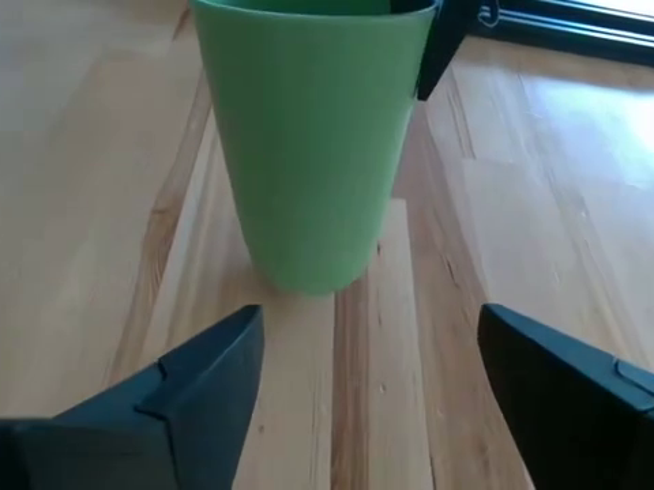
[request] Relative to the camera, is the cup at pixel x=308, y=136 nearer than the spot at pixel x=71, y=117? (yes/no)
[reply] yes
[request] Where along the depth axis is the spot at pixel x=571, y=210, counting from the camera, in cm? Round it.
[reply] about 30cm
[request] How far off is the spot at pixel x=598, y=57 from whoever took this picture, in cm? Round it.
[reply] about 43cm
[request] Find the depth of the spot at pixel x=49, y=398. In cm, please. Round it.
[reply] about 19cm
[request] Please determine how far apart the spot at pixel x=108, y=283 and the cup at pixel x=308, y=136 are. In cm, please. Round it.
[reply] about 13cm
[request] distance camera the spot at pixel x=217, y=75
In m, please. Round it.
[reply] about 0.15m
